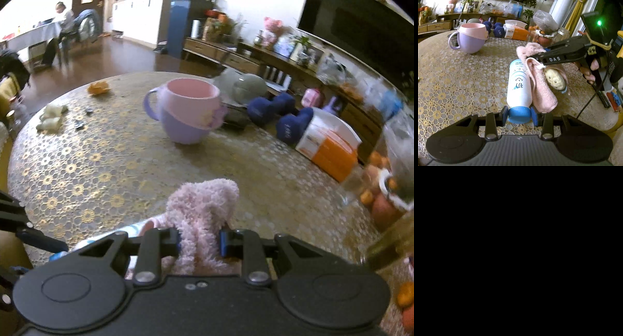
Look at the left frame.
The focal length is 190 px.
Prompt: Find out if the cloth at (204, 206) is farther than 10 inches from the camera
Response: no

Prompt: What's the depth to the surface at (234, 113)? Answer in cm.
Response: 39.0 centimeters

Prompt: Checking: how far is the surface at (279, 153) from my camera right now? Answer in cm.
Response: 36.8 centimeters

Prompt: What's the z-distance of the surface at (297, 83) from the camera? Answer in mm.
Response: 1528 millimeters

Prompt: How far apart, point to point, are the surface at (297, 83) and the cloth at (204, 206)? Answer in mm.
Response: 1908 millimeters

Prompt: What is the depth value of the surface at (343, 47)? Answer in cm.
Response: 103.0 centimeters

